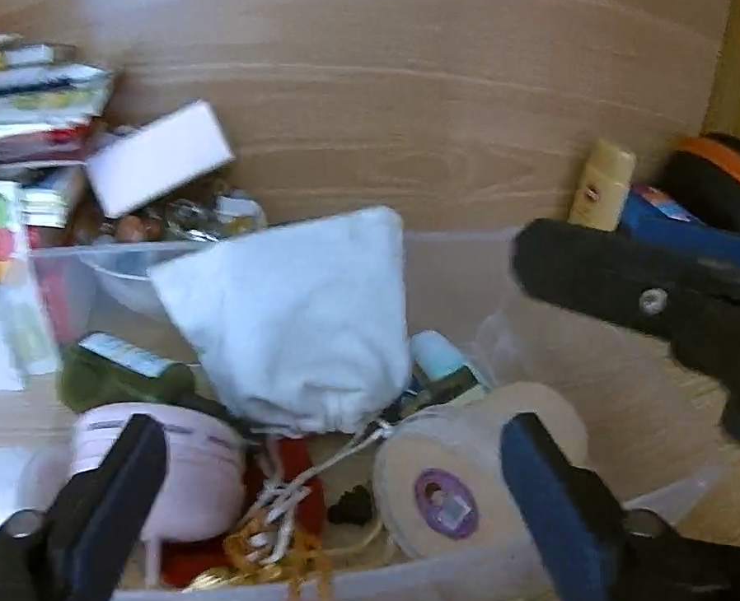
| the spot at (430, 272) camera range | 24.6 cm |
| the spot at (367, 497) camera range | 19.1 cm |
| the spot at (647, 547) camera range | 6.8 cm |
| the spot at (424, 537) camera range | 17.1 cm |
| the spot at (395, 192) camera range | 35.0 cm |
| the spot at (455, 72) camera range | 30.9 cm |
